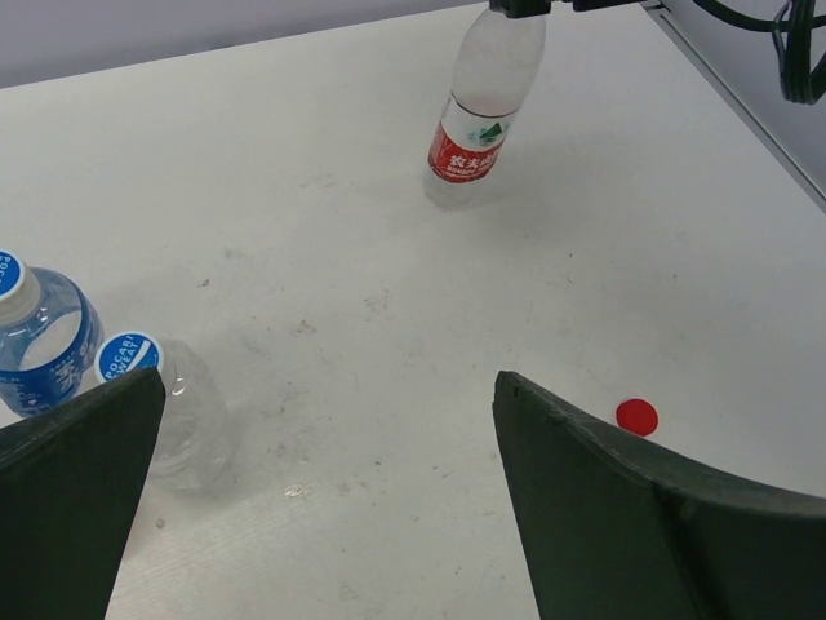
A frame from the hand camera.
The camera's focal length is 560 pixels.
Q: Which way should the gripper move sideways to back away from the blue-labelled bottle seen at [31, 323], left or right, from the camera's view?
Options: right | left
A: right
Q: Suppose you stand behind the camera facing the same way. Which shoulder, left or right, is the blue-and-white bottle cap seen at [129, 351] farther from?
Options: right | left
A: right
Q: In normalised coordinates running from -1 at the right edge to +1 at the left edge, is the blue-and-white bottle cap seen at [129, 351]'s horizontal coordinate positive or negative?
Options: negative | positive
A: positive
